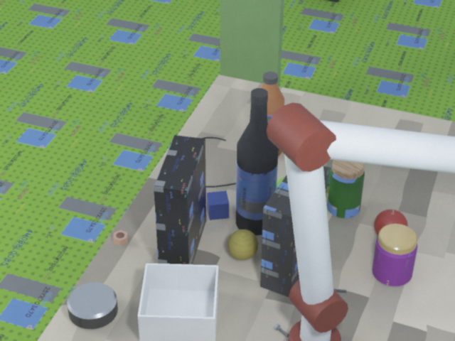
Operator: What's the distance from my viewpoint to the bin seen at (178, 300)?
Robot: Approximately 1.59 metres.
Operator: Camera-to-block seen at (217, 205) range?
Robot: Approximately 1.74 metres.
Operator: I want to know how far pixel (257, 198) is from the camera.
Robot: Approximately 1.67 metres.
